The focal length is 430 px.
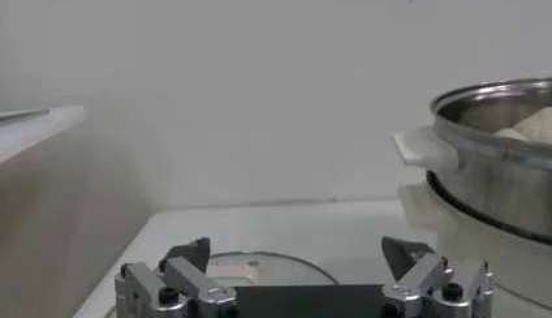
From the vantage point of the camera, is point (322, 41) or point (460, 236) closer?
point (460, 236)

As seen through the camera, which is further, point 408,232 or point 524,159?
point 408,232

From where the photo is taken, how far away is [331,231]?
2.150 ft

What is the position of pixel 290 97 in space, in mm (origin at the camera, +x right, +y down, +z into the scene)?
(25, -102, 701)

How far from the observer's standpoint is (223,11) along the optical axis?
0.663m

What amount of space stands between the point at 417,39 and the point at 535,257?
432 mm

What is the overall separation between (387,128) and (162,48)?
15.42 inches

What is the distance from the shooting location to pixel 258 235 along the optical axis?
66.0 cm

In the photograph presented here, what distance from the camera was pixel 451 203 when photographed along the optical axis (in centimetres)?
36.9

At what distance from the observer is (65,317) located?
2.877 ft

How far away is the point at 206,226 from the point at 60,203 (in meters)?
0.302

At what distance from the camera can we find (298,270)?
55.8 cm

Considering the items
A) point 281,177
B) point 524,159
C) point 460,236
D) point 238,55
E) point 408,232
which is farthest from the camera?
point 281,177

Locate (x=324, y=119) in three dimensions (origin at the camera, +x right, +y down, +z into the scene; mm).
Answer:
(81, -66, 710)

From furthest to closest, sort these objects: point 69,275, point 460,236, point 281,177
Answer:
point 69,275
point 281,177
point 460,236

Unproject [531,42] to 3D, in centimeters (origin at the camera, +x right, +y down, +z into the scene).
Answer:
(39.4, -17.9, 64.8)

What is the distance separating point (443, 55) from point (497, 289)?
16.52 inches

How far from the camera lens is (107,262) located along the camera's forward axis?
2.717 feet

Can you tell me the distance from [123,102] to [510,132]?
0.581 m

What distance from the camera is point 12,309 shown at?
88.0 centimetres

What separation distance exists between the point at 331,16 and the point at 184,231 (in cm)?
41.2

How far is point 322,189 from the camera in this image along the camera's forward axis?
751mm
